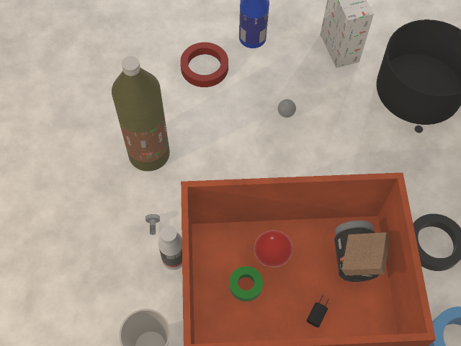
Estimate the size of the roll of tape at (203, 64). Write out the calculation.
True size ~ 10.5 cm
Endpoints: (181, 64), (227, 64)
Size in pixels = 227 - 181 = 46 px
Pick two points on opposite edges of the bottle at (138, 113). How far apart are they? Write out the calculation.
True size ~ 8.4 cm
Endpoints: (118, 119), (162, 108)
Size in pixels = sqrt((162 - 118)**2 + (119 - 108)**2) = 45 px
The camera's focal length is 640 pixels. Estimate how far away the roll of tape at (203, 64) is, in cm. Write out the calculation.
Depth = focal length * true size / size in pixels = 640 * 10.5 / 46 = 146.1 cm
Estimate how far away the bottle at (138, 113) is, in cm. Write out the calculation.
Depth = focal length * true size / size in pixels = 640 * 8.4 / 45 = 119.5 cm
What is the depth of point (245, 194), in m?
1.18
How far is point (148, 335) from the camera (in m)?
1.19
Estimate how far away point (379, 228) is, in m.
1.29
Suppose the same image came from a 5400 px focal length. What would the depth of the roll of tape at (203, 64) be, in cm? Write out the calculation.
Depth = focal length * true size / size in pixels = 5400 * 10.5 / 46 = 1232.6 cm
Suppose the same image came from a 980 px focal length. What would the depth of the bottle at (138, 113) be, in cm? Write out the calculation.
Depth = focal length * true size / size in pixels = 980 * 8.4 / 45 = 182.9 cm
